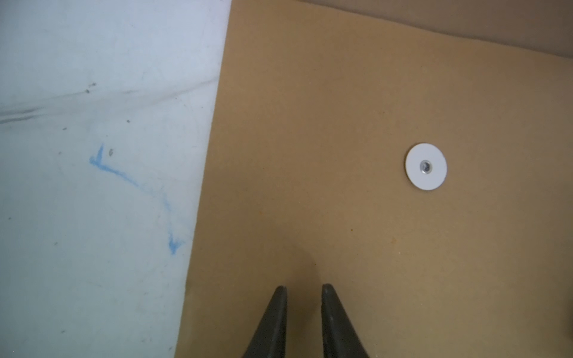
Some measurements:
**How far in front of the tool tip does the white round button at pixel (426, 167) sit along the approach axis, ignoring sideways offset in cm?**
Roughly 4.1 cm ahead of the tips.

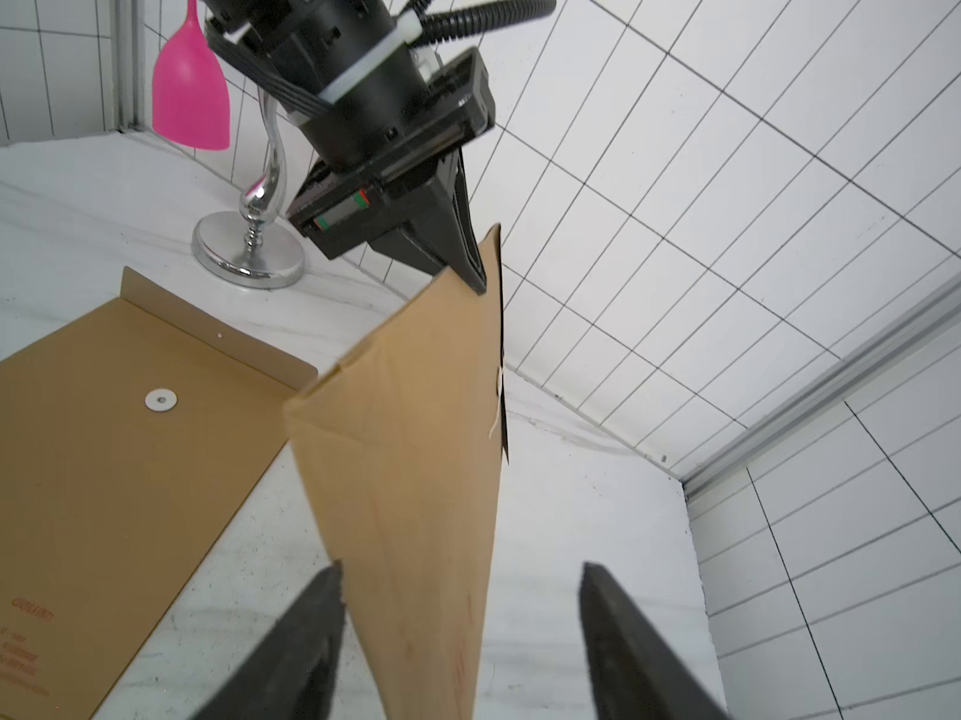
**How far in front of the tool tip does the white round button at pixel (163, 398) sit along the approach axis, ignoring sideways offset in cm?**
Roughly 27.7 cm ahead of the tips.

